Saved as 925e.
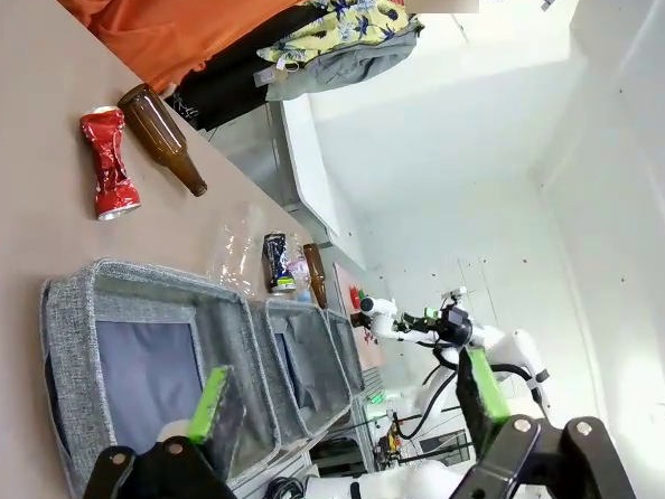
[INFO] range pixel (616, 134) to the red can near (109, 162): 9 ft.
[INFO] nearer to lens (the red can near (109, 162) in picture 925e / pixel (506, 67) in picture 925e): The red can near (109, 162) in picture 925e.
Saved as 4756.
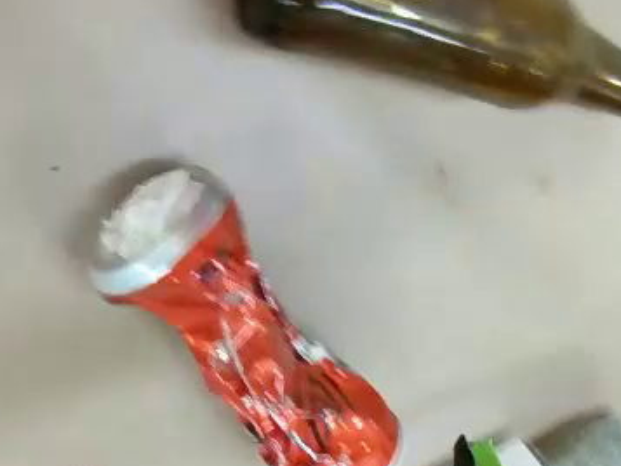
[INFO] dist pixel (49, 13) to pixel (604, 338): 1 ft.
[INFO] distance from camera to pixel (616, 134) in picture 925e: 7 ft.
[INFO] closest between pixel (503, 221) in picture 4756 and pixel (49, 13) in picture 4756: Pixel (49, 13) in picture 4756.
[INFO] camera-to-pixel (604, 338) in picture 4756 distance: 1 ft.
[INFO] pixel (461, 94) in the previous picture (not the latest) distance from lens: 8 ft.
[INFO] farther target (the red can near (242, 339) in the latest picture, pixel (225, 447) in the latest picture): Pixel (225, 447) in the latest picture.
